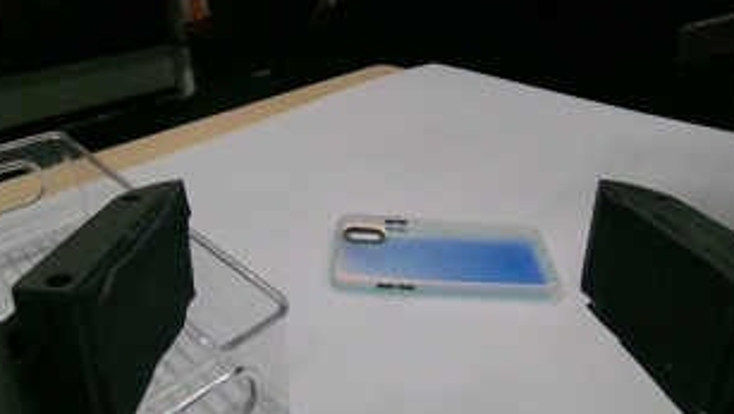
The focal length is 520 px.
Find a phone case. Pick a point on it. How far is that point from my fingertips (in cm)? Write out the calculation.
Where the fingertips would meet: pixel (401, 219), depth ≈ 11.2 cm
Phone case: pixel (400, 254), depth ≈ 36.6 cm
Forward = object depth - fingertip depth = 36.6 - 11.2 = 25.4 cm
Right of the fingertips ≈ 2.2 cm
Down from the fingertips ≈ 2.9 cm
Straight-line distance = √(forward² + right² + down²) = √(25.4² + 2.2² + 2.9²) = 25.7 cm
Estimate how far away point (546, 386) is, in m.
0.269
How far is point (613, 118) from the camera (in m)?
0.593
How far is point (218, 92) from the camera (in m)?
1.259
